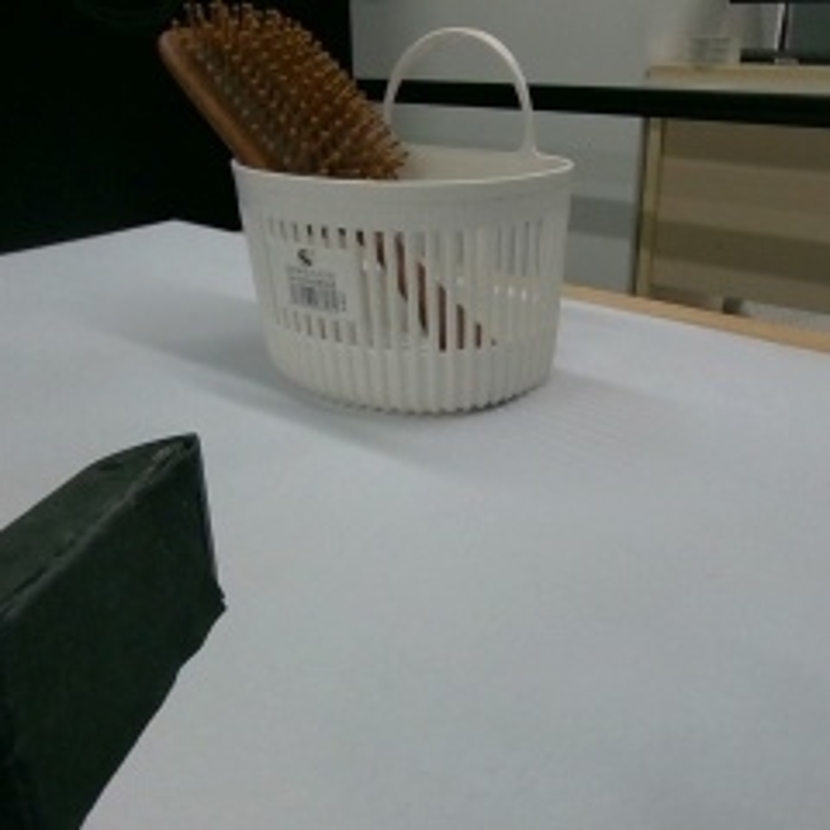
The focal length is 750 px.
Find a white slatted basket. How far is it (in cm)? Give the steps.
Position in the image: (413, 312)
Edges: (249, 261), (568, 197)
Apparent span = √((568 - 249)² + (261 - 197)²) = 325 px
Real span ≈ 14.6 cm
Distance = focal length · real span / apparent span = 750 · 14.6 / 325 = 33.7 cm
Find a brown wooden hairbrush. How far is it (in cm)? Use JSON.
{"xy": [274, 88], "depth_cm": 35.5}
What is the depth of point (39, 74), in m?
1.038
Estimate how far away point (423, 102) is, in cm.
135.3
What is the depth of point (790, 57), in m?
1.427
